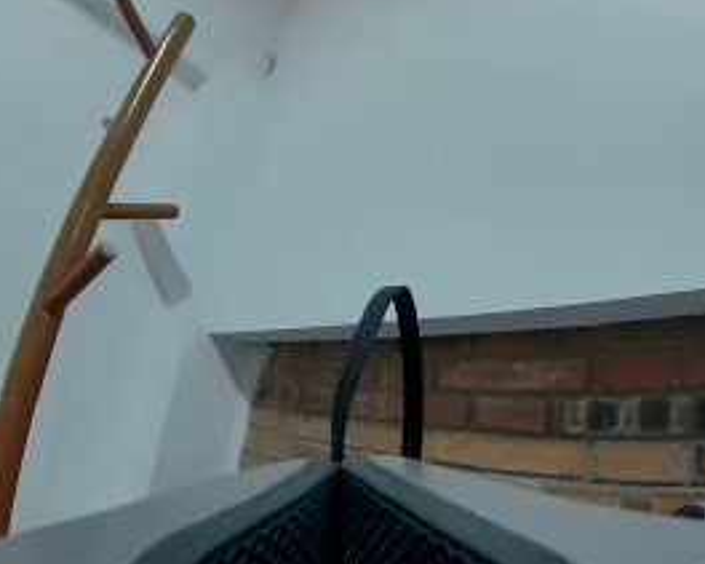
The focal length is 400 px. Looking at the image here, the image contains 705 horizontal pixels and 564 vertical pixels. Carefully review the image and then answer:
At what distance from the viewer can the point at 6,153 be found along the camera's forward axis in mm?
644

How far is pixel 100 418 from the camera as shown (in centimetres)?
75.4

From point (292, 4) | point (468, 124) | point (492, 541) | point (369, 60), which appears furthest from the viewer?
point (292, 4)

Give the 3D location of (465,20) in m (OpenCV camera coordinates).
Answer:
(0.242, -0.538, 0.732)

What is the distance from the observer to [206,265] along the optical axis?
878mm

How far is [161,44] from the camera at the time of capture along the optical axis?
41.4 cm

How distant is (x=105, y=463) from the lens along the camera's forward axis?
0.745m

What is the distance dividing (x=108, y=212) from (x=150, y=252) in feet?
1.868

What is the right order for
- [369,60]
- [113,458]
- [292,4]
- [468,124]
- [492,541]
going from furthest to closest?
[292,4], [369,60], [113,458], [468,124], [492,541]

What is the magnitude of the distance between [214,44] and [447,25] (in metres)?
0.694

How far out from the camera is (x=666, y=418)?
16.32 inches

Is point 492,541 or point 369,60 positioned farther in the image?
point 369,60

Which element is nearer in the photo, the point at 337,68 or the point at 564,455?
the point at 564,455

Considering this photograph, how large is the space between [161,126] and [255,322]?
603 millimetres

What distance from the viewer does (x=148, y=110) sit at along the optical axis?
38.9 cm

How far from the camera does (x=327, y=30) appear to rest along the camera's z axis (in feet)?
3.594

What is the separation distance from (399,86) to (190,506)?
0.837 metres

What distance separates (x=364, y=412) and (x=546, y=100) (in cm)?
58.9

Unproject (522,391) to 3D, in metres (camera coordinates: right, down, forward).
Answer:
(0.239, 0.155, 0.542)

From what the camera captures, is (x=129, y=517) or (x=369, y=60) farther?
(x=369, y=60)

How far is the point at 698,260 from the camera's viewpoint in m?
0.360

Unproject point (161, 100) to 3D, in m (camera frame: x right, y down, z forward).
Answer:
(-0.509, -0.490, 0.953)

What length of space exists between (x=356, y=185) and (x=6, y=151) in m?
0.735
